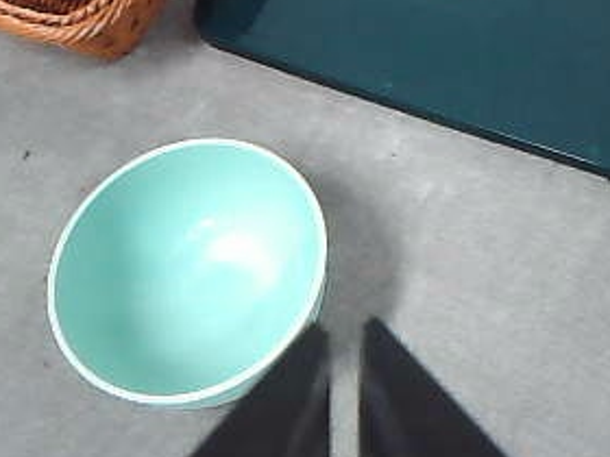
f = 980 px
From the camera, how far is the flat black tray at 473,3? Report lengths in inches. Digits only.

20

How far away from the viewer does pixel 214,31 sit? Report lengths in inches. Digits only.

21

In three-dimensional space, how far apart are pixel 214,31 and pixel 55,144? Report lengths in inches. Digits only.

4

If I'm looking through this camera, how far away is pixel 55,144? Report lengths in inches. Digits only.

21

How much further from the camera does pixel 441,20 appear to be than pixel 142,394? Report lengths in inches. Digits only.

4

How far are the flat black tray at 473,3 and pixel 142,394 from each other? Report lengths in inches. Digits only.

10

